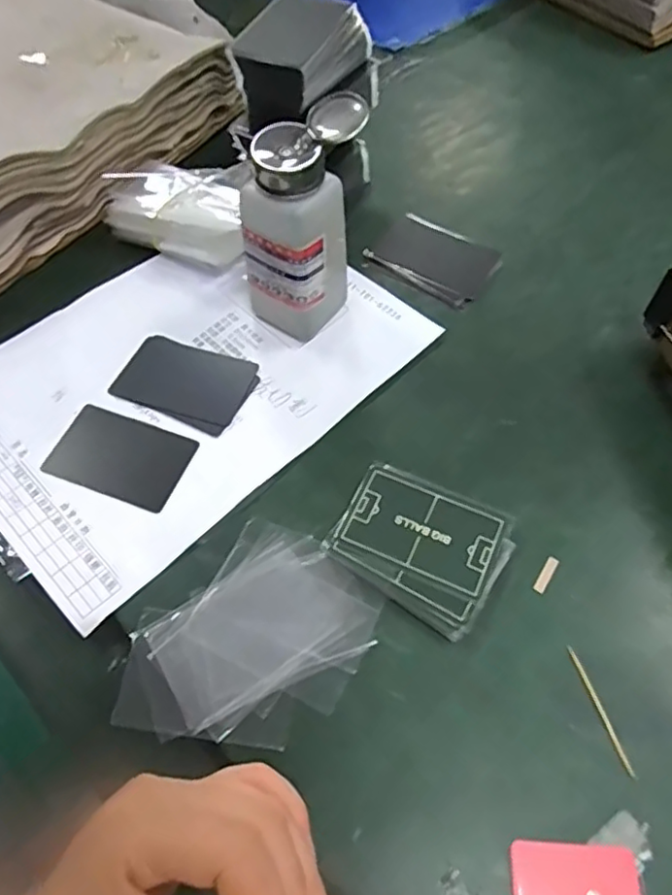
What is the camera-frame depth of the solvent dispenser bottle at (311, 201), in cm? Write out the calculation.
Edge pixels: (333, 93), (301, 341)
True span across the line of sight ≈ 15.9 cm
Apparent span = √((333 - 301)² + (341 - 93)²) = 250 px
Focal length ≈ 630 px
Distance from the camera = focal length × true span / apparent span = 630 × 15.9 / 250 = 40.1 cm
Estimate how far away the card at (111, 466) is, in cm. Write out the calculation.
Edge pixels: (62, 435), (180, 478)
True span across the line of sight ≈ 7.9 cm
Apparent span = √((180 - 62)² + (478 - 435)²) = 126 px
Distance from the camera = focal length × true span / apparent span = 630 × 7.9 / 126 = 39.5 cm
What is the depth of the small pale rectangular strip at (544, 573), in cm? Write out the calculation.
Edge pixels: (555, 557), (536, 593)
True span across the line of sight ≈ 2.2 cm
Apparent span = √((555 - 536)² + (593 - 557)²) = 41 px
Distance from the camera = focal length × true span / apparent span = 630 × 2.2 / 41 = 33.8 cm
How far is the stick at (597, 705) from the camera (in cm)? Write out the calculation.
Edge pixels: (569, 646), (634, 779)
True span across the line of sight ≈ 7.3 cm
Apparent span = √((634 - 569)² + (779 - 646)²) = 148 px
Distance from the camera = focal length × true span / apparent span = 630 × 7.3 / 148 = 31.1 cm
